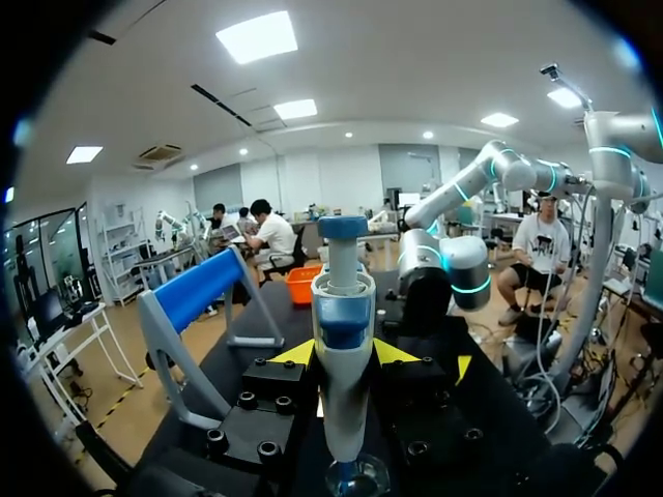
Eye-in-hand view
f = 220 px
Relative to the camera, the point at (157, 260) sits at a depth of 2.20 m.
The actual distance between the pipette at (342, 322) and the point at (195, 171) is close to 6.58 m.
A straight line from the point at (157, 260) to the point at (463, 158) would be 7.31 m long.
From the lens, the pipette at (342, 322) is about 0.08 m away.
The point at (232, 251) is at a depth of 0.45 m.
